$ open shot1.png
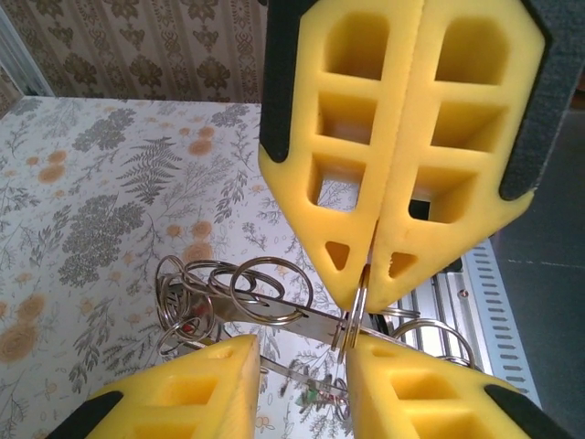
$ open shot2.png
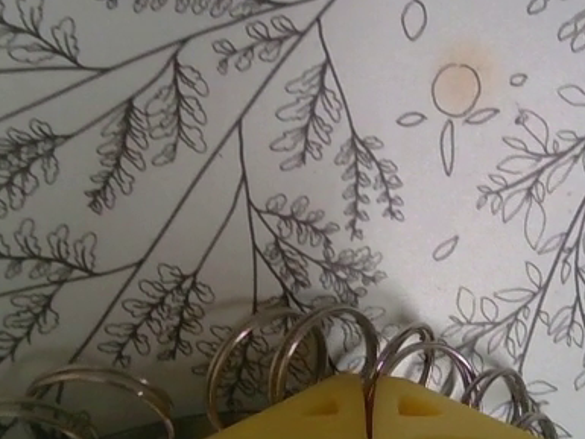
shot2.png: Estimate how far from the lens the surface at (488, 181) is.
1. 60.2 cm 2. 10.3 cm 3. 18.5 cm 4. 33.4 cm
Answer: 2. 10.3 cm
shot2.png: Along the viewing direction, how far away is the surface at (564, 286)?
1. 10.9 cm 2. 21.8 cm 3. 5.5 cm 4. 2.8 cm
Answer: 1. 10.9 cm
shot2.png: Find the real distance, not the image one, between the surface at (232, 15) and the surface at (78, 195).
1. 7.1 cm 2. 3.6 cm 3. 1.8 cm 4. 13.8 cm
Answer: 2. 3.6 cm
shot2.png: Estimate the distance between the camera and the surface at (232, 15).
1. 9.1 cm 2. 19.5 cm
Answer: 1. 9.1 cm
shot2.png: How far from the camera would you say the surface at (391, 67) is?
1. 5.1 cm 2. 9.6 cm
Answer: 2. 9.6 cm
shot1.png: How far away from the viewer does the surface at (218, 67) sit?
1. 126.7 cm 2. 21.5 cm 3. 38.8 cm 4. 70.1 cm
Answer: 4. 70.1 cm
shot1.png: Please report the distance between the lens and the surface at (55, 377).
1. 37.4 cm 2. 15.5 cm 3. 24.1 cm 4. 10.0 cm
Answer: 1. 37.4 cm
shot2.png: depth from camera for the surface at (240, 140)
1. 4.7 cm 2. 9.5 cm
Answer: 2. 9.5 cm
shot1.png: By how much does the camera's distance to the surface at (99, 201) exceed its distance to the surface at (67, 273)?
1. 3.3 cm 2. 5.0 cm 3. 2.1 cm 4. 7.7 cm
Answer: 4. 7.7 cm
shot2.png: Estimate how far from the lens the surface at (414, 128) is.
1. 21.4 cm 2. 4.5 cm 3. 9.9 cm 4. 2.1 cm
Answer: 3. 9.9 cm
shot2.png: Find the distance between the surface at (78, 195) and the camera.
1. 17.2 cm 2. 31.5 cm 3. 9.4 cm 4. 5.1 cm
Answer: 3. 9.4 cm
